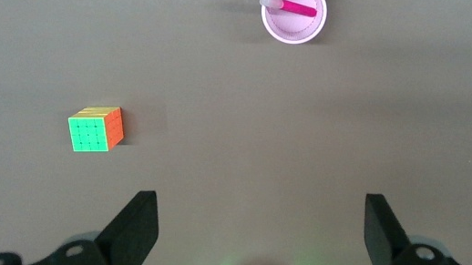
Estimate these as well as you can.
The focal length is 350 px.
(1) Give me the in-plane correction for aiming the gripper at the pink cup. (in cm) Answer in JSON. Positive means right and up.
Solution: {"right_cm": 2.4, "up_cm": 11.3}
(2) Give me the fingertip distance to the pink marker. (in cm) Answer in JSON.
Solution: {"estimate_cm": 35.7}
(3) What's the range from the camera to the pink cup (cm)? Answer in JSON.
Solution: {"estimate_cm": 58.5}
